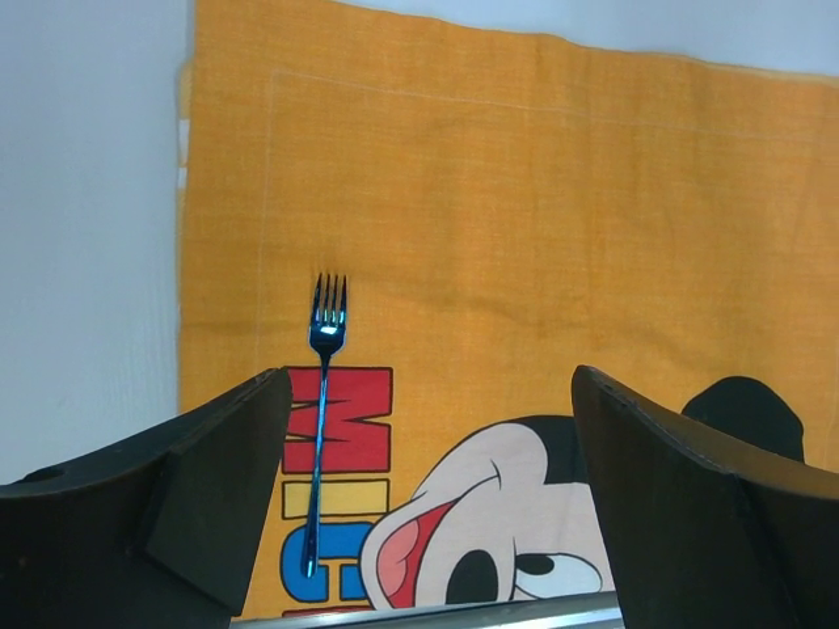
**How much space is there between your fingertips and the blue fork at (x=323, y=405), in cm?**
21.4 centimetres

